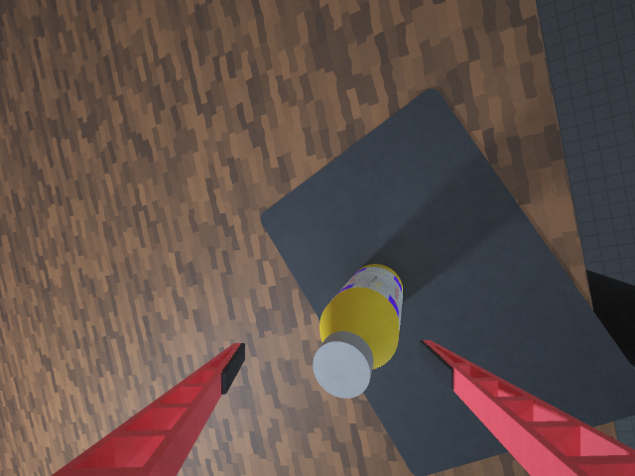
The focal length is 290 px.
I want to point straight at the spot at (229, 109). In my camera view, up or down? up
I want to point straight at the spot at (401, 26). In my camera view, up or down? up
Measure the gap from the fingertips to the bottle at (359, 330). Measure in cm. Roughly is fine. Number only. 2
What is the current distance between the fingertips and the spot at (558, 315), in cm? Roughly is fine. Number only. 23
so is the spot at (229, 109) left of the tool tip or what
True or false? True.
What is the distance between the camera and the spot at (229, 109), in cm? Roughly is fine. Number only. 33
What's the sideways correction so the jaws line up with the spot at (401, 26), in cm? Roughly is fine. 7 right
